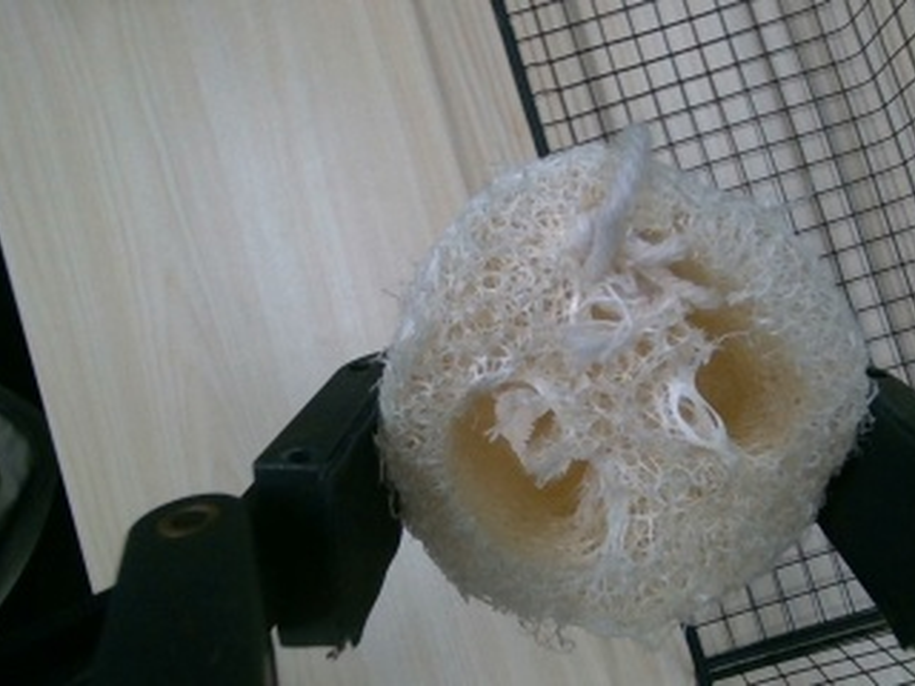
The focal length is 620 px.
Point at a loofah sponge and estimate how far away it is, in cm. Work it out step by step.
Pixel: (627, 387)
Edges: (498, 605), (729, 194)
Span in the image = √((729 - 498)² + (605 - 194)²) = 471 px
Real span ≈ 5.4 cm
Distance from the camera = focal length × real span / span in the image = 620 × 5.4 / 471 = 7.1 cm
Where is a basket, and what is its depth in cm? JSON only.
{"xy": [842, 107], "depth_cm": 26.4}
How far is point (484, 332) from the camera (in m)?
0.067
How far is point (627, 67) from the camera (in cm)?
26.8
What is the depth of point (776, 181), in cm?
26.4
